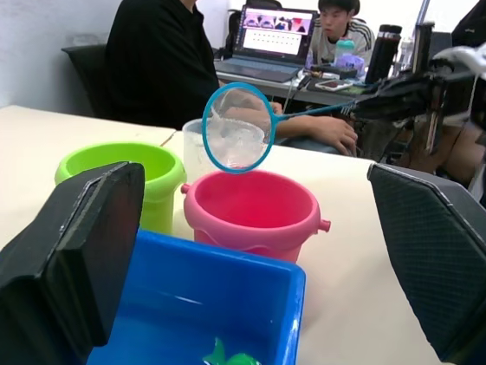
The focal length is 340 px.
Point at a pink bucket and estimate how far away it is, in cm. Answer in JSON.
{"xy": [236, 199], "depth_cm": 35.5}
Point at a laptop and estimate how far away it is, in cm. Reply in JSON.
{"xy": [275, 37], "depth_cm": 135.1}
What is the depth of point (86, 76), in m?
0.862
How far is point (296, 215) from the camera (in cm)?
33.0
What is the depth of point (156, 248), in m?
0.268
